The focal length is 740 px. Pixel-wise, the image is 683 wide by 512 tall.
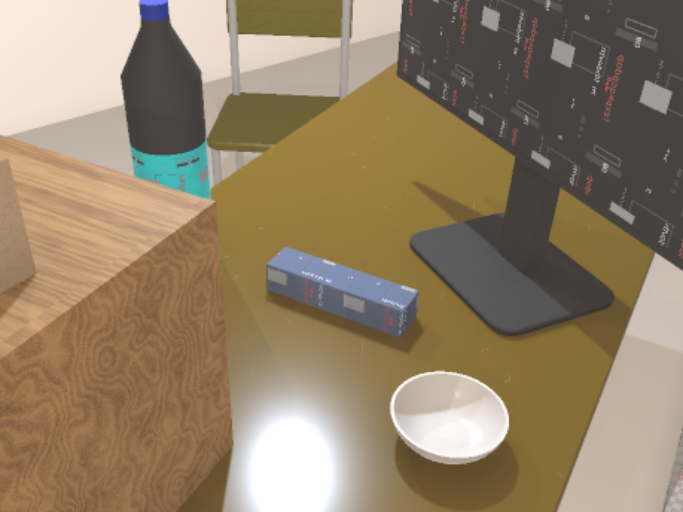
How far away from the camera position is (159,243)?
0.490 metres

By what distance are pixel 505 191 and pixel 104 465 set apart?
0.758 m

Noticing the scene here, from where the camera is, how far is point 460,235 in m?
0.976

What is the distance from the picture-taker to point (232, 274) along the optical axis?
904 millimetres

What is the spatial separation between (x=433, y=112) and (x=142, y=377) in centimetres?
93.8

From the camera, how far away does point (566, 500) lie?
5.886 ft

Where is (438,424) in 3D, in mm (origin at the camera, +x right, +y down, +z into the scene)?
(92, 160, 707)

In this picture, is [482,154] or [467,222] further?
[482,154]

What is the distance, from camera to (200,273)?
54.5 centimetres

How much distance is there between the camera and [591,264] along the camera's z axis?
950mm

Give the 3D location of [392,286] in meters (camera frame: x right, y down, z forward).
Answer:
(0.056, 0.034, 0.831)

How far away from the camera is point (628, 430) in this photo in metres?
1.991

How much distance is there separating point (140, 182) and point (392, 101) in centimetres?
87.7

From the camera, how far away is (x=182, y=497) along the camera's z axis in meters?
0.621

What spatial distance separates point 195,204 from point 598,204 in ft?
1.392

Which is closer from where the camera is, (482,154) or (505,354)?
(505,354)
